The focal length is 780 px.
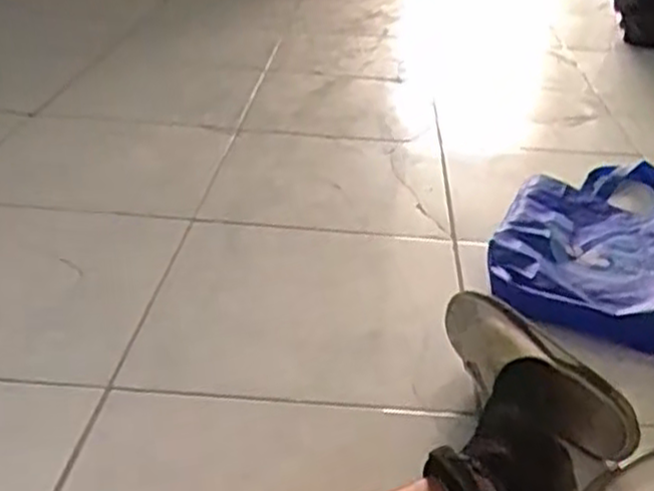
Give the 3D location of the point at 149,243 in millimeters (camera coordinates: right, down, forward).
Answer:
(-273, -3, 1226)

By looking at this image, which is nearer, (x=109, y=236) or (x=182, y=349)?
(x=182, y=349)

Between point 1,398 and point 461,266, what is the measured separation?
624 mm

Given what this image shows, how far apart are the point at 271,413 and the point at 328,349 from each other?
0.438ft

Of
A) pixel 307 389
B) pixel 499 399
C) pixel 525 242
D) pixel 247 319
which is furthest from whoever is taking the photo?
pixel 525 242

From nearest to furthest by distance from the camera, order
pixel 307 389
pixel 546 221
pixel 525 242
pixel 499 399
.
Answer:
pixel 499 399, pixel 307 389, pixel 525 242, pixel 546 221

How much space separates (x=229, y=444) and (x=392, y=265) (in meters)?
0.430

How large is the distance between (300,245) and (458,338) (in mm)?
399

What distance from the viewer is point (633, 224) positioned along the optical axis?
49.25 inches

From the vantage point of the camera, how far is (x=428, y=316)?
101.4cm

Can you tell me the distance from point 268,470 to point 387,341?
0.251 meters

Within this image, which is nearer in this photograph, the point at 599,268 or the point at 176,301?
the point at 176,301

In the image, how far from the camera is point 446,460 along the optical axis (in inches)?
27.35

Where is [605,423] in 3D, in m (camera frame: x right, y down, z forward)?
(0.273, 0.174, 0.752)

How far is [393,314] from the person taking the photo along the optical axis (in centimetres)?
101.8

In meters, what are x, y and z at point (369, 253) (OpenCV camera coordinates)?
(0.065, 0.012, 1.189)

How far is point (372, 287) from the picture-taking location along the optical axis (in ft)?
3.591

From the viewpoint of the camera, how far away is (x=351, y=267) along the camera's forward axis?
1.145 meters

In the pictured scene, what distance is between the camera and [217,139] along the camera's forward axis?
153.4cm

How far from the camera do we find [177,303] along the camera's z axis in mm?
1018

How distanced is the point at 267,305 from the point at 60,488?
37.4 cm

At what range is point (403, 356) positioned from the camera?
0.952m

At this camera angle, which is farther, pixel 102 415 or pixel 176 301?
pixel 176 301
